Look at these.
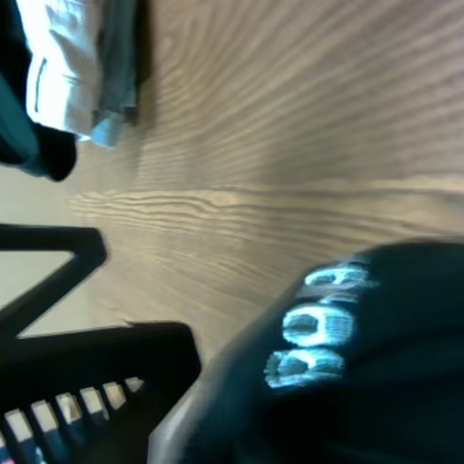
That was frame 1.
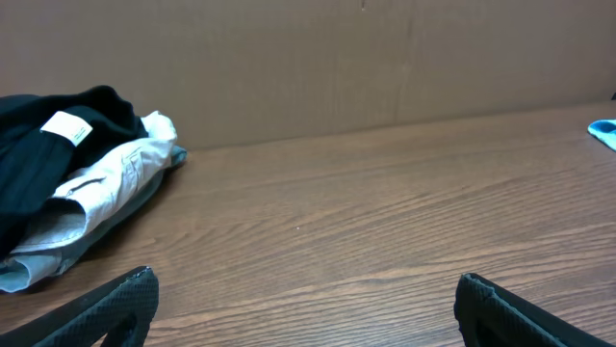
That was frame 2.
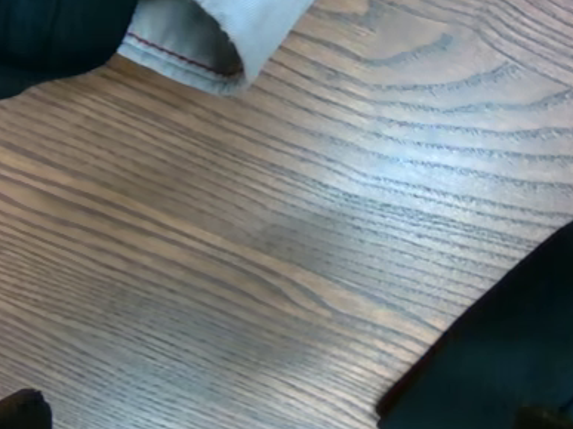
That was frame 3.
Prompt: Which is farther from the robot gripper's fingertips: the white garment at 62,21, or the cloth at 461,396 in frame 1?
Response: white garment

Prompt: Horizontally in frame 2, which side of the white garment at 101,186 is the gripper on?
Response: right

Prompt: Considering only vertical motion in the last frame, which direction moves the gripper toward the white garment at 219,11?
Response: up

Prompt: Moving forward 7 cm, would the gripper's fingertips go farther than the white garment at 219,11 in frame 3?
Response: yes

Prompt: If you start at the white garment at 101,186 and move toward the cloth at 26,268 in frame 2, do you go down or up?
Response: down

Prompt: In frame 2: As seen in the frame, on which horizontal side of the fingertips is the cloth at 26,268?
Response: left

